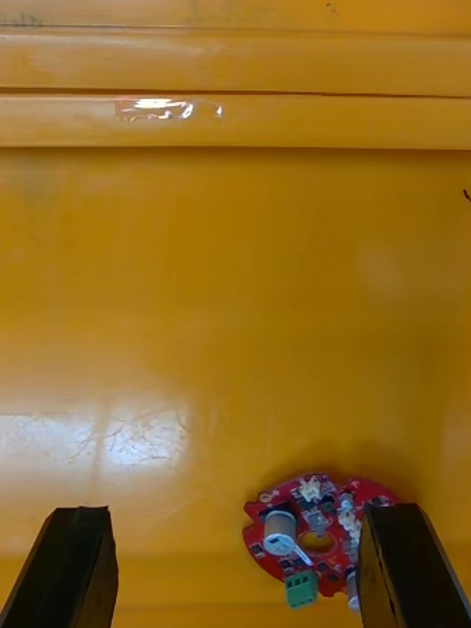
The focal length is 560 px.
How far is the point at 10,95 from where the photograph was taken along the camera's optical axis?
0.505 ft

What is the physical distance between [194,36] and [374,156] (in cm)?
10.4

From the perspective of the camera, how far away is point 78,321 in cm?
25.6

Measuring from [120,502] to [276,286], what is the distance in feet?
0.47

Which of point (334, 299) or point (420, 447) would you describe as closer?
point (334, 299)

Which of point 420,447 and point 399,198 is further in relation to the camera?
point 420,447

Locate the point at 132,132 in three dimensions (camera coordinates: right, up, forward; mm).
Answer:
(-30, 53, 159)

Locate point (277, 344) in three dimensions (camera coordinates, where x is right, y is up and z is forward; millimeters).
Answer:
(20, -14, 264)

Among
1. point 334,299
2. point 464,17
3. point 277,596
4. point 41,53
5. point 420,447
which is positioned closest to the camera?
point 41,53

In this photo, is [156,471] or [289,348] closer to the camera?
[289,348]

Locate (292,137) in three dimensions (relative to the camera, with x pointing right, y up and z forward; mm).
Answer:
(17, 53, 162)

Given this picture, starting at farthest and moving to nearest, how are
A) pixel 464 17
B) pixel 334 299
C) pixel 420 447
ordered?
pixel 420 447
pixel 334 299
pixel 464 17

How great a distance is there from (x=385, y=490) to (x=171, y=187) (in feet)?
0.60

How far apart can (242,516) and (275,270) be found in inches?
5.56

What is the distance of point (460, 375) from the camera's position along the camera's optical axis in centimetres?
27.5

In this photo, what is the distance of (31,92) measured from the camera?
154 mm

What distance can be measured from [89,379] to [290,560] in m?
0.15

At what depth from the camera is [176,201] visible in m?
0.23

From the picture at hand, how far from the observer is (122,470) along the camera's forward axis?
11.49 inches

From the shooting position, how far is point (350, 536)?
0.30 meters

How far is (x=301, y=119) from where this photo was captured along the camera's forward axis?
0.523 ft

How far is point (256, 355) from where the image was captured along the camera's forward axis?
0.27 metres

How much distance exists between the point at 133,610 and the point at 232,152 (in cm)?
26.6
